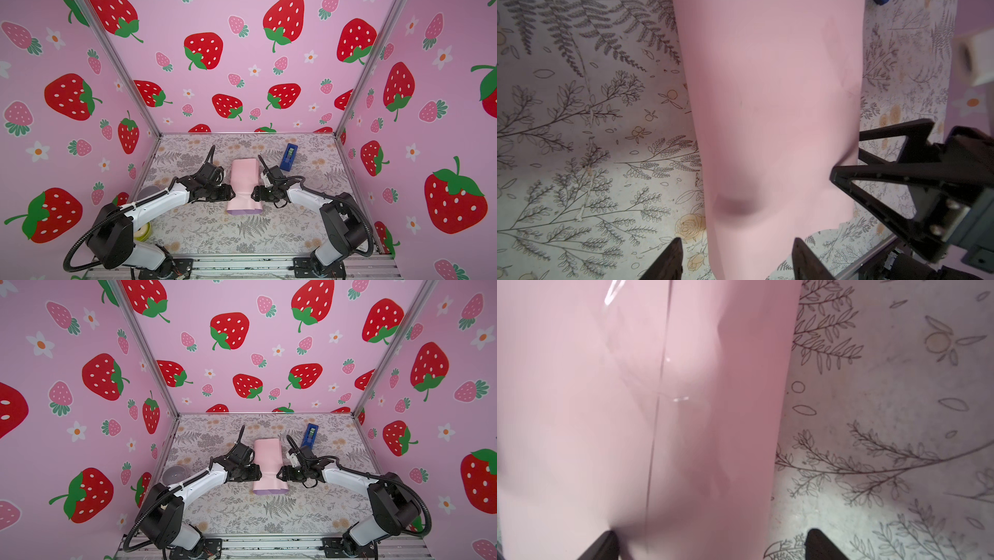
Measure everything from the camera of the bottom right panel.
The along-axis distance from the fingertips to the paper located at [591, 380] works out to 0.6 in.
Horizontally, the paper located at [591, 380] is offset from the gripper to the left.
